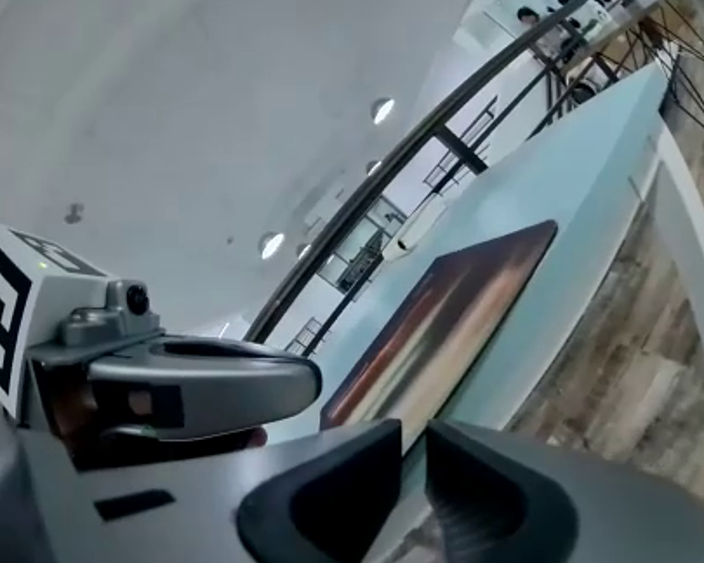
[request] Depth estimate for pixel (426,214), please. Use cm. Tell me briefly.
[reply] 57 centimeters from the camera.
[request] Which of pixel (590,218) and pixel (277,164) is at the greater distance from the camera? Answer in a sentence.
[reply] Pixel (277,164) is further.
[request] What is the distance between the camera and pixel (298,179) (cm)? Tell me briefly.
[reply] 581 centimeters from the camera.
